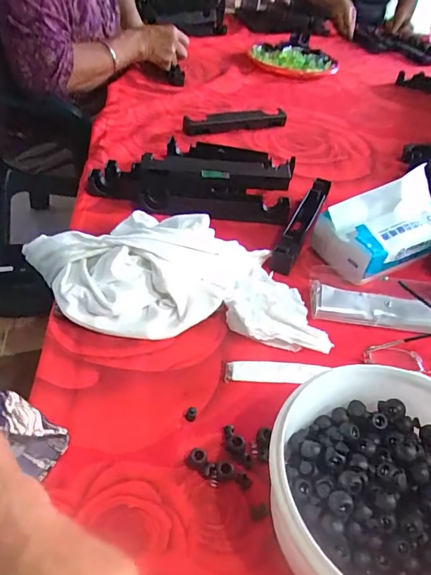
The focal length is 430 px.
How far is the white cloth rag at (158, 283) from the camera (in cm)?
44.2
